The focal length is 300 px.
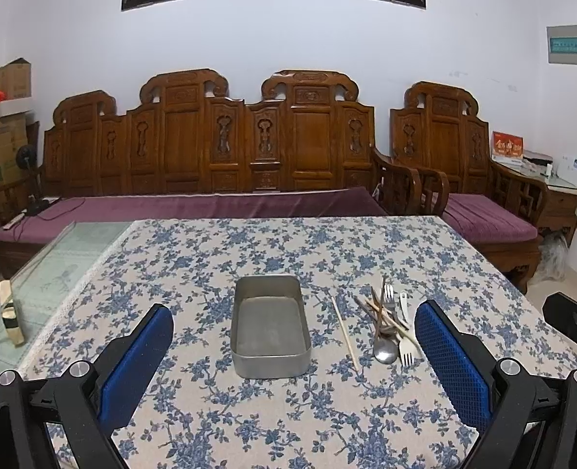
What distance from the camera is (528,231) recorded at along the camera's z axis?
108.3 centimetres

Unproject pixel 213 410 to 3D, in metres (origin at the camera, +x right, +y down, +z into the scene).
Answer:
(-0.107, 0.253, 0.366)

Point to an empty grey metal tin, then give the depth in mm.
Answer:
(271, 327), 528 mm

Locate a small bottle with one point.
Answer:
[11,313]

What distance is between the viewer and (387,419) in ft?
1.143

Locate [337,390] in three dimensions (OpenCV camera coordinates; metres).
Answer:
(0.073, 0.235, 0.403)

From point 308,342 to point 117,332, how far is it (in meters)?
0.359

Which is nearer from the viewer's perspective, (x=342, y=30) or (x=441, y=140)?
(x=342, y=30)

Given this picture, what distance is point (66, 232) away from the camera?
0.850 metres

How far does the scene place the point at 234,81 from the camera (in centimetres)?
146.0

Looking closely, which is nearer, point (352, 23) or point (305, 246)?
point (305, 246)

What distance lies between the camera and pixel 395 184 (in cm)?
123.5

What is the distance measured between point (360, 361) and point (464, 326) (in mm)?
237

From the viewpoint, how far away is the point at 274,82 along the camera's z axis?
144.6cm

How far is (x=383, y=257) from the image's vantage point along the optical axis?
754 mm

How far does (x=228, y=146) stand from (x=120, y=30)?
41.12 inches

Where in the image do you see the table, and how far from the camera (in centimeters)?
(245, 439), 32.7 centimeters

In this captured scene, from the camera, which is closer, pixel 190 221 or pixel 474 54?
pixel 190 221

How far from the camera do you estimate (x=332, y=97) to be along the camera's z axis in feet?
4.870

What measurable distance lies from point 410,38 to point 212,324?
1.755 m
